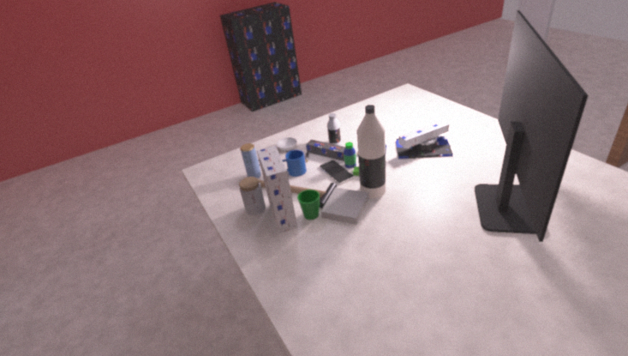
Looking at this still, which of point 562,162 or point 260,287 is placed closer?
point 562,162

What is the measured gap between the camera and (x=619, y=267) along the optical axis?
97.4cm

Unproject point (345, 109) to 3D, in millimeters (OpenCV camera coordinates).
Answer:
(149, -325, 1861)

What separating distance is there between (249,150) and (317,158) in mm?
285

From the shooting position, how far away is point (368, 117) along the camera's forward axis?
3.811 ft

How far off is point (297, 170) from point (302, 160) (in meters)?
0.040

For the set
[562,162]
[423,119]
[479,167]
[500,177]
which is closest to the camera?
[562,162]

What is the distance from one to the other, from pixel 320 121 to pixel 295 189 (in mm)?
535

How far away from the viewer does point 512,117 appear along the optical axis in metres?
1.139

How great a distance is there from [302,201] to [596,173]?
0.957 m

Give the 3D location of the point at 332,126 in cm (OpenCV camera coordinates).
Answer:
(7.3, -20.2, 154.3)

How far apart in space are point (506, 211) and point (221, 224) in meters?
0.885

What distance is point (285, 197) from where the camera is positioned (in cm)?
115.0

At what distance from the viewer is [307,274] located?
107.2 cm

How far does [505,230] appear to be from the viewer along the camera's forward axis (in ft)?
3.627

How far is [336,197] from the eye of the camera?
4.211 feet

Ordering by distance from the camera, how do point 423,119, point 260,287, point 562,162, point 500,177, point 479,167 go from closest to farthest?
1. point 562,162
2. point 260,287
3. point 500,177
4. point 479,167
5. point 423,119

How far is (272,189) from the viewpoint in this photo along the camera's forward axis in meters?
1.120

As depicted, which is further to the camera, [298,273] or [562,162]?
[298,273]

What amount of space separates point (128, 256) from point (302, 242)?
171.6cm

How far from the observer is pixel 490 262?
103.3 cm

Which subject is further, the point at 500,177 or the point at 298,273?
the point at 500,177

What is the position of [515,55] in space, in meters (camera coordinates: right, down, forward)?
(0.578, -0.352, 1.130)
